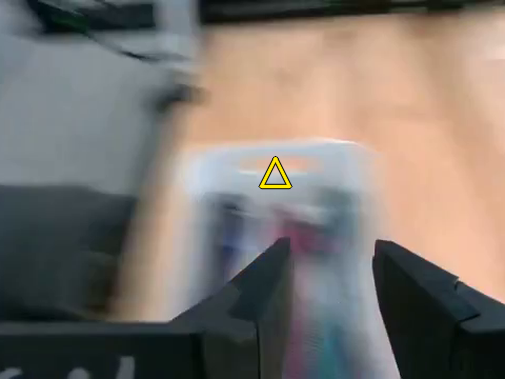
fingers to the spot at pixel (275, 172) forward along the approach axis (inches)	7.3
